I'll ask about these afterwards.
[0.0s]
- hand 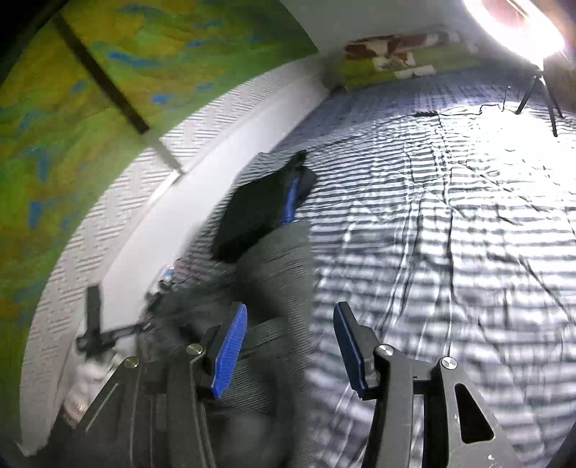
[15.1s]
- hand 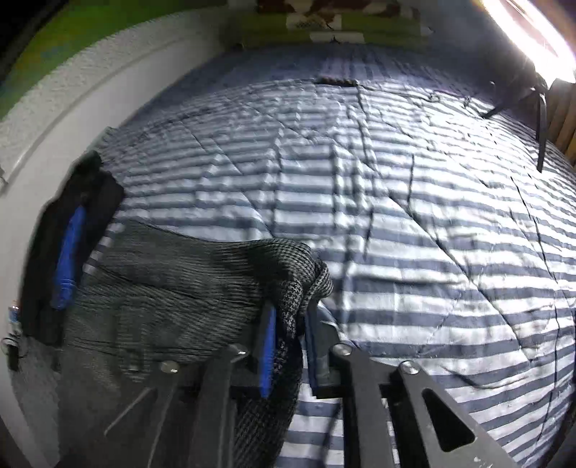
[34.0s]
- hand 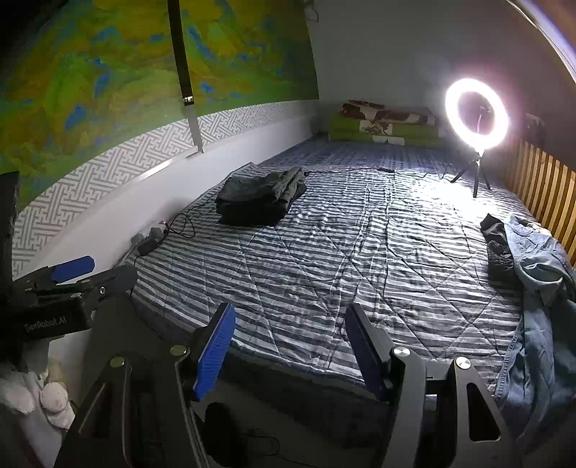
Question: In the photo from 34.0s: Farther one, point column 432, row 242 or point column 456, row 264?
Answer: point column 432, row 242

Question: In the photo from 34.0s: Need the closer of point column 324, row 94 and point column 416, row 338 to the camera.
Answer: point column 416, row 338

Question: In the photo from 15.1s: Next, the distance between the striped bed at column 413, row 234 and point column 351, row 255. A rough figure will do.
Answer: 51 mm

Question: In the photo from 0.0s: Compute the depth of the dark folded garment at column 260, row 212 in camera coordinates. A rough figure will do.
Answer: 414 mm

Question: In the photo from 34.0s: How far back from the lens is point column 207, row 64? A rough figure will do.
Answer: 676 mm

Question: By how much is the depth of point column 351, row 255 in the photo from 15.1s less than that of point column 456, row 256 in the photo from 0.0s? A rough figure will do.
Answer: 62 mm

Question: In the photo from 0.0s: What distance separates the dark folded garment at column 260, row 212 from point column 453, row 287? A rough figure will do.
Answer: 339 mm

